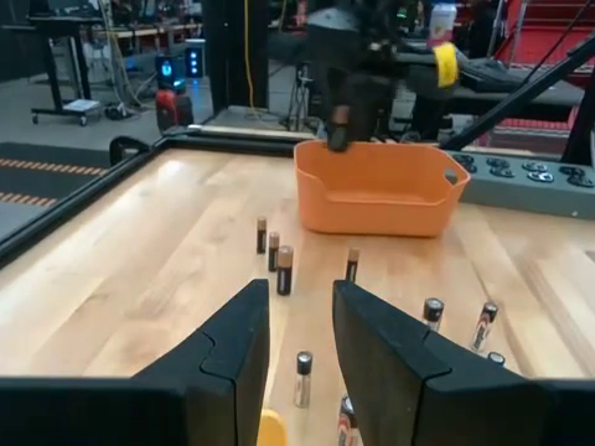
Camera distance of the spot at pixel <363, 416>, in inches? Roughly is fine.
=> about 3in
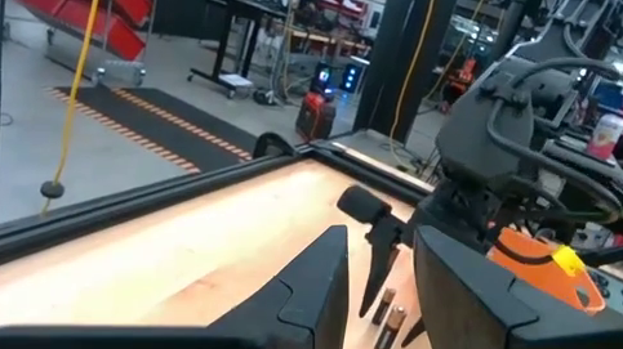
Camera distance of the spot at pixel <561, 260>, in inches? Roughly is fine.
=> about 21in
